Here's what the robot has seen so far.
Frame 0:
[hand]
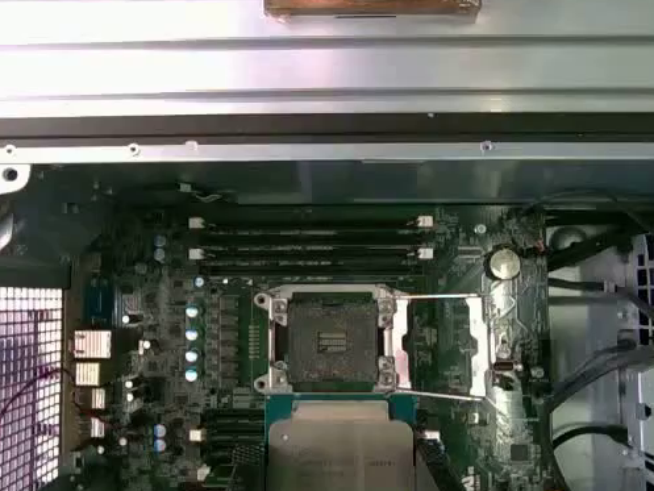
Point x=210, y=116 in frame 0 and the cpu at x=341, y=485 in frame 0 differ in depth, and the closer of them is the cpu at x=341, y=485 in frame 0.
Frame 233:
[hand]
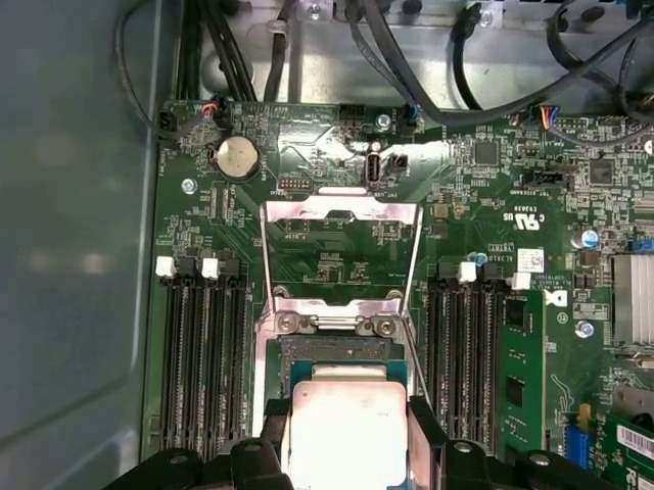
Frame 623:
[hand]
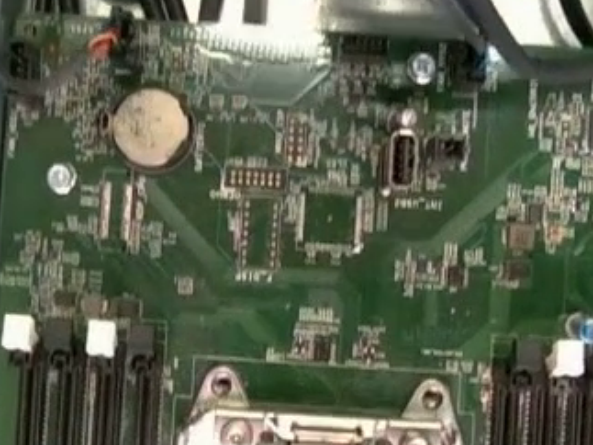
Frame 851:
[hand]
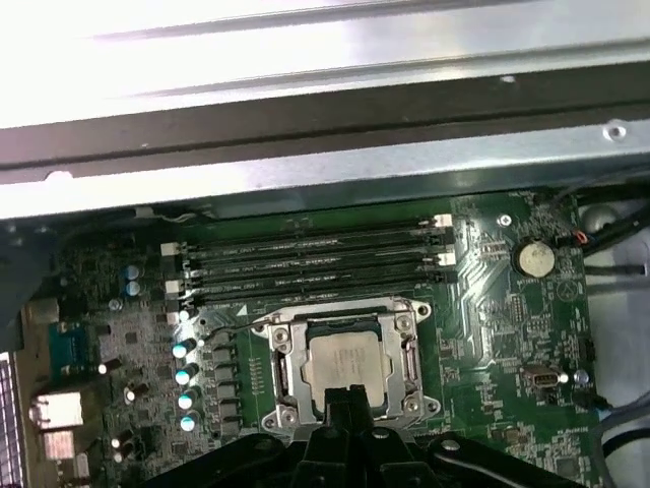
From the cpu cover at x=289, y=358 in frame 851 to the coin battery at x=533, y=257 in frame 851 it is 147mm.
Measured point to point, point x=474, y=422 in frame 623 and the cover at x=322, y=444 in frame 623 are 41mm apart.
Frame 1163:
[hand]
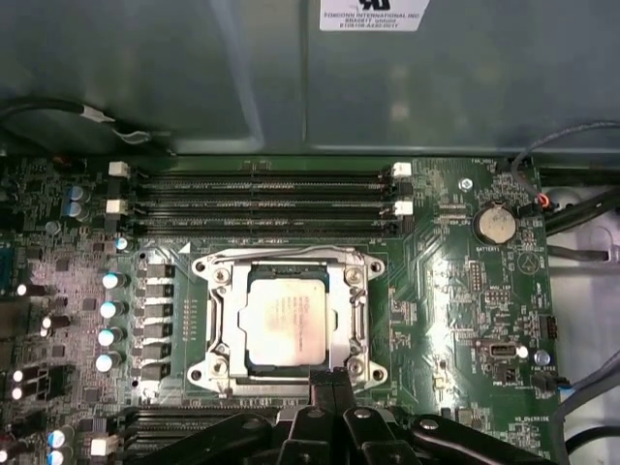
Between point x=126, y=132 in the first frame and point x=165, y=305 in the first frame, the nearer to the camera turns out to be point x=126, y=132 in the first frame.
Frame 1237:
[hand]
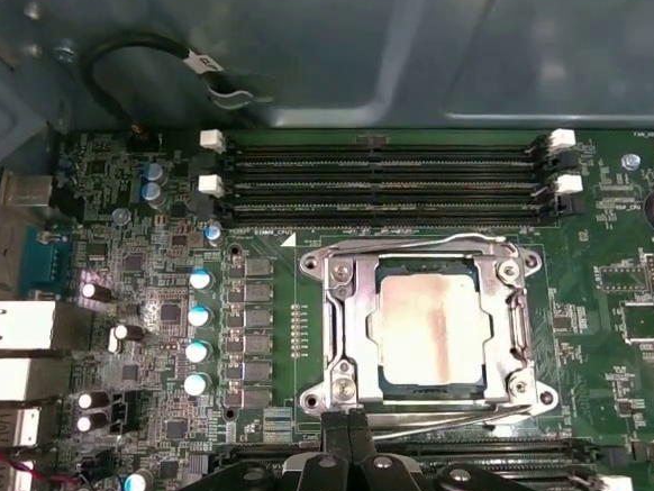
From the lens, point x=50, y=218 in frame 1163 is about 209mm away.
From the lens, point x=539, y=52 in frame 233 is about 219mm away.
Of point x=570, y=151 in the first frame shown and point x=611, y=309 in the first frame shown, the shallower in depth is point x=570, y=151 in the first frame shown.
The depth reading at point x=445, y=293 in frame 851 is 231mm.
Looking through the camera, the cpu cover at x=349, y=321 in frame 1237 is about 177mm away.
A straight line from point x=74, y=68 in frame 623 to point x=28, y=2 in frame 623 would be 41mm long.
